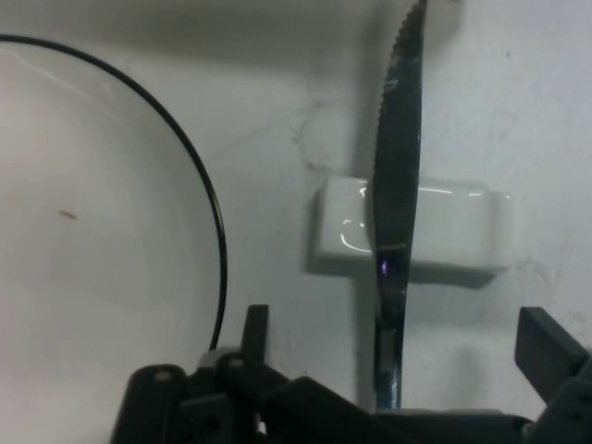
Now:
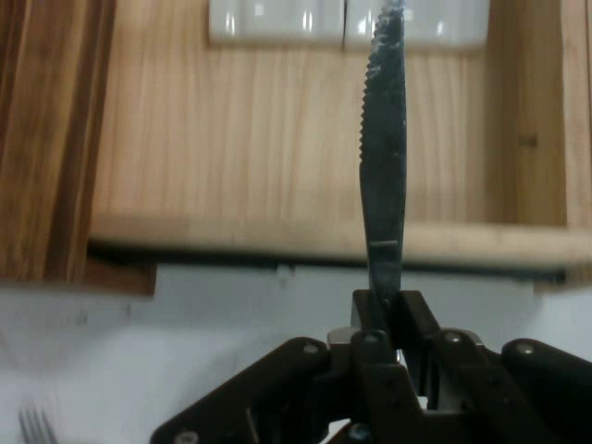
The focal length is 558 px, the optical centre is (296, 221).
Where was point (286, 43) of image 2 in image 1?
out of view
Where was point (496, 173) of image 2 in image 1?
out of view
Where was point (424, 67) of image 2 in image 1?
out of view
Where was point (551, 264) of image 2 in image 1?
out of view
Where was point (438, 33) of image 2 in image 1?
out of view
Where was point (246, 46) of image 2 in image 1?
out of view
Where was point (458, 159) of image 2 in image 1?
out of view
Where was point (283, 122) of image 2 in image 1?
out of view
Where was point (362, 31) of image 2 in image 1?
out of view
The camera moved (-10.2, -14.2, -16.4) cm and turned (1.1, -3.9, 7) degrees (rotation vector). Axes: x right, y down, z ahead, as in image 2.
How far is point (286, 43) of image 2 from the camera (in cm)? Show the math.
Same point in image 1: out of view, so can't triangulate
Depth by eye ~ 44.5 cm
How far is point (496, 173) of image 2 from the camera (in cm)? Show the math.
Same point in image 1: out of view, so can't triangulate
Depth by eye ~ 41.4 cm
